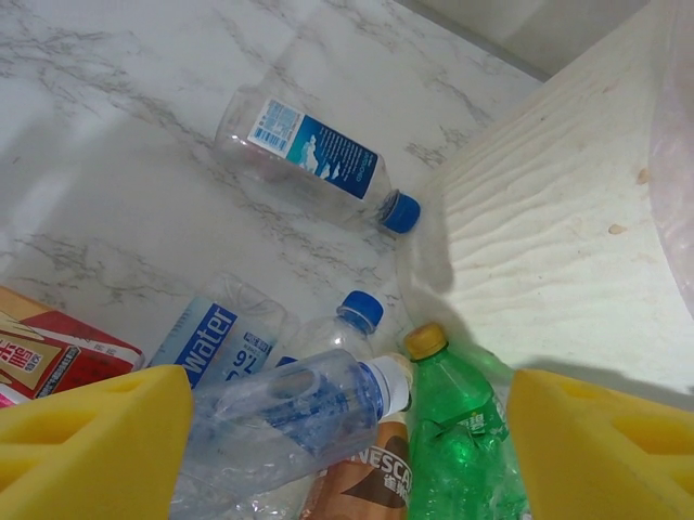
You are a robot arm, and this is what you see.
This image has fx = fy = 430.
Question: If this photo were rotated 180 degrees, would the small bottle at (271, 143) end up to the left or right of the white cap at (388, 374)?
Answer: right

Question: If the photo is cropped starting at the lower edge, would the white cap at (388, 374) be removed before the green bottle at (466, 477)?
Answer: no

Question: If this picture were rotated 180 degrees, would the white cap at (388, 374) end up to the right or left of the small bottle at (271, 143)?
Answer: left

